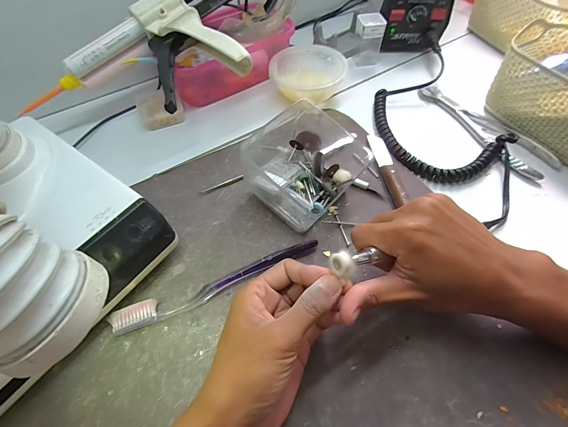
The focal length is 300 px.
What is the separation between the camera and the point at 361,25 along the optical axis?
1.409ft

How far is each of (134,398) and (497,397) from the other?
273 mm

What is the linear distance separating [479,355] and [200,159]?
33.7 centimetres

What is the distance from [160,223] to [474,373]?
27.9cm

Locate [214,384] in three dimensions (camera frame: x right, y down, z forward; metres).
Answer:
(-0.042, 0.102, 0.181)

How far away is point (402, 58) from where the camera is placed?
1.565 ft

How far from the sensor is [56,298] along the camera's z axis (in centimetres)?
14.1

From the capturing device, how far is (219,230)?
309mm

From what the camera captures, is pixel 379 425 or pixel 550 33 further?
pixel 550 33

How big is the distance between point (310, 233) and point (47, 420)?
0.836ft

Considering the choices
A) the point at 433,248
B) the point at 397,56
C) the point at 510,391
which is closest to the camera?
the point at 433,248

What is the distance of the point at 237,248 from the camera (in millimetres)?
299

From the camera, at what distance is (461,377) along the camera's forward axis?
0.235m

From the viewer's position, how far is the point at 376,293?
0.209 m

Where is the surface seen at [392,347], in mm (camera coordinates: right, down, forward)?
(89, 109, 247)

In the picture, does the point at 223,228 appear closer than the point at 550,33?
Yes

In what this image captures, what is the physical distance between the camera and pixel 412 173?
1.153ft

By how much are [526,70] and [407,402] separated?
369 millimetres

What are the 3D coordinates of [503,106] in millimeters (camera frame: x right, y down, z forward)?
(275, -135, 382)

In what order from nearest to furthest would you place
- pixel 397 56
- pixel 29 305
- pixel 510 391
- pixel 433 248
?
pixel 29 305 → pixel 433 248 → pixel 510 391 → pixel 397 56

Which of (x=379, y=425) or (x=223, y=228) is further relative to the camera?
(x=223, y=228)

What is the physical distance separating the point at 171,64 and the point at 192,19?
5.5 cm

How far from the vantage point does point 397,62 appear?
1.552 feet
